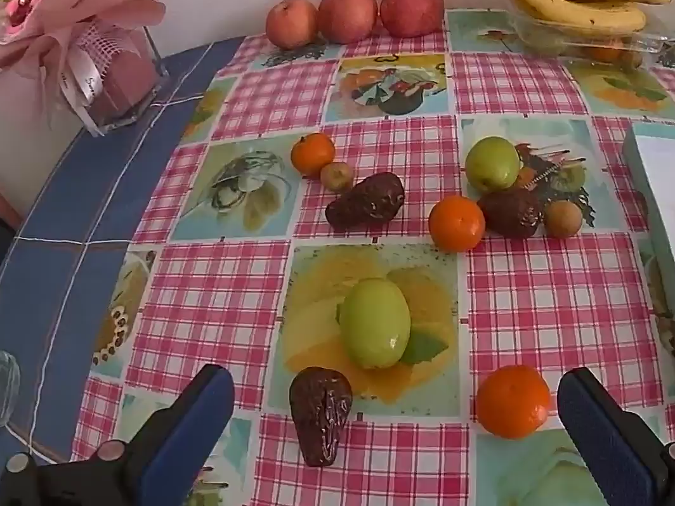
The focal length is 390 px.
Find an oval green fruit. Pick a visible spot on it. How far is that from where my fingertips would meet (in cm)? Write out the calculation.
Where the fingertips would meet: pixel (391, 354), depth ≈ 13.1 cm
Oval green fruit: pixel (375, 324), depth ≈ 20.4 cm
Forward = object depth - fingertip depth = 20.4 - 13.1 = 7.3 cm
Right of the fingertips ≈ -0.9 cm
Down from the fingertips ≈ 0.3 cm
Distance = √(forward² + right² + down²) = √(7.3² + (-0.9)² + 0.3²) = 7.4 cm
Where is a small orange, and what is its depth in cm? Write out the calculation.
Position in the image: (313, 154)
Edges: (297, 170), (328, 136)
Span in the image = √((328 - 297)² + (170 - 136)²) = 46 px
Physical span ≈ 3.6 cm
Depth = focal length · physical span / span in the image = 390 · 3.6 / 46 = 30.5 cm
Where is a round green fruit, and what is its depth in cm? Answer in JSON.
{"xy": [492, 163], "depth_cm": 25.4}
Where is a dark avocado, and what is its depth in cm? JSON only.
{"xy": [321, 416], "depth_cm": 18.5}
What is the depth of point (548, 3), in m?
0.308
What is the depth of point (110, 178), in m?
0.366
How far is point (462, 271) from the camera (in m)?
0.250
